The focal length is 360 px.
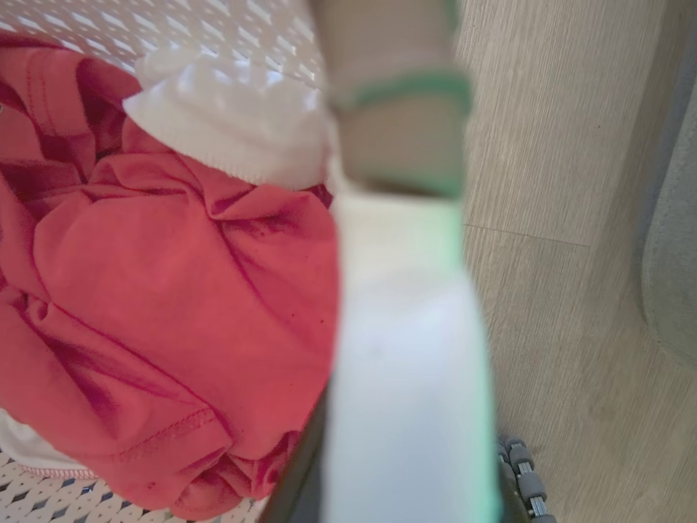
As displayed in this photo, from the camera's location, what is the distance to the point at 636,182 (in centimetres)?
32.9

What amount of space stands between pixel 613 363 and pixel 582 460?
121mm

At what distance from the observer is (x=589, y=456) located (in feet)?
1.239

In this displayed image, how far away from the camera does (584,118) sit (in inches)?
13.15

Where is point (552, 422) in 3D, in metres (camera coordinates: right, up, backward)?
(0.231, -0.183, -0.382)

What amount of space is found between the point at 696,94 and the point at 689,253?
0.125 m

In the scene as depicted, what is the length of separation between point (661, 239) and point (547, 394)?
225mm

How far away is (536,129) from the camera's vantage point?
0.344 meters

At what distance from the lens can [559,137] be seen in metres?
0.341

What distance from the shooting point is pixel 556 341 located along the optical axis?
37.1 centimetres

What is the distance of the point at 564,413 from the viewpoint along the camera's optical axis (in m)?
0.377

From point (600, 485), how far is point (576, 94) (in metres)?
0.438

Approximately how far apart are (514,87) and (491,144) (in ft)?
0.195

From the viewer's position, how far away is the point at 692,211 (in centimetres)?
20.8

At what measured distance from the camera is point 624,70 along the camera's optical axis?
0.323 metres

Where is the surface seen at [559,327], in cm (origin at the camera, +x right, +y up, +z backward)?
(23.0, -7.3, -36.9)

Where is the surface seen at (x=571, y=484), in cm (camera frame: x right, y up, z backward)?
(25.9, -26.1, -38.7)

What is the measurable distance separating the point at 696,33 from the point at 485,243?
0.245m
